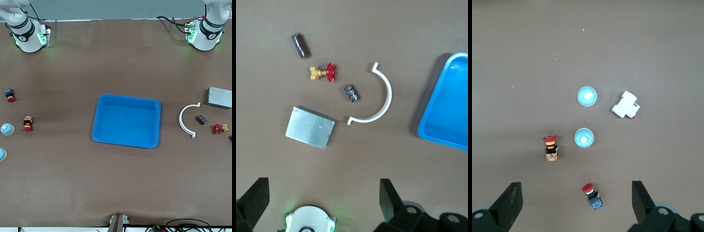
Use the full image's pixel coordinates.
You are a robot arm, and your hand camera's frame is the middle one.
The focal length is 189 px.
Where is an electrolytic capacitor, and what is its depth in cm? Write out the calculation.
Location: (300, 45)
Opposite edges: (296, 34), (306, 56)
Size in pixels = sqrt((306 - 296)^2 + (56 - 34)^2) = 24 px
True size: about 6.5 cm
Depth = focal length * true size / size in pixels = 189 * 6.5 / 24 = 51.2 cm
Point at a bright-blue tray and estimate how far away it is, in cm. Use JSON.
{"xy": [462, 103], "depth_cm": 56.4}
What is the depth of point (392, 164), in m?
0.639
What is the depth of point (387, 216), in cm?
12.6
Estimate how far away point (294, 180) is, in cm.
67.5
